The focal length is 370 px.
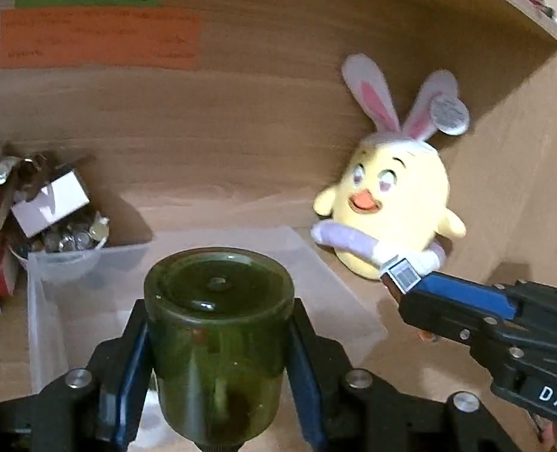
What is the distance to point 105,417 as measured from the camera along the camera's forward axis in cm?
6.4

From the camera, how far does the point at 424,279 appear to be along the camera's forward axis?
192mm

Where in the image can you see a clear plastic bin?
[53,302]

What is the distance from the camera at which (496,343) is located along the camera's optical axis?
12.5cm

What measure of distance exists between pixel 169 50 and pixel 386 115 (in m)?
0.27

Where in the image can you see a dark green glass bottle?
[219,326]

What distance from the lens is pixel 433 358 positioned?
363 mm

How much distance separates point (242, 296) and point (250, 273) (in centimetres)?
1.3

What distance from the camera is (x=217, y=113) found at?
0.39 meters

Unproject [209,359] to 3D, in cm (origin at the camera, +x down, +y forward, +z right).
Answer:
(3.3, 8.3, -1.6)

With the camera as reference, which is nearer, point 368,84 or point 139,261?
point 139,261

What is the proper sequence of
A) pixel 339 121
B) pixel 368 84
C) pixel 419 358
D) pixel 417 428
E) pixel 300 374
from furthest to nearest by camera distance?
pixel 339 121 → pixel 368 84 → pixel 419 358 → pixel 300 374 → pixel 417 428

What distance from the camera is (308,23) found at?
378mm

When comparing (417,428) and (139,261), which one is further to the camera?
(139,261)

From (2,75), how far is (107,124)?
0.417 ft

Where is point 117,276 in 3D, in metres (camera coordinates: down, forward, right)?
(0.046, 0.303, -0.142)

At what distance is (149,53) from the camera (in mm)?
324

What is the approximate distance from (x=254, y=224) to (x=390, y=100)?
0.803 ft

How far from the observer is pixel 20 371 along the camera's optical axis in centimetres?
23.3
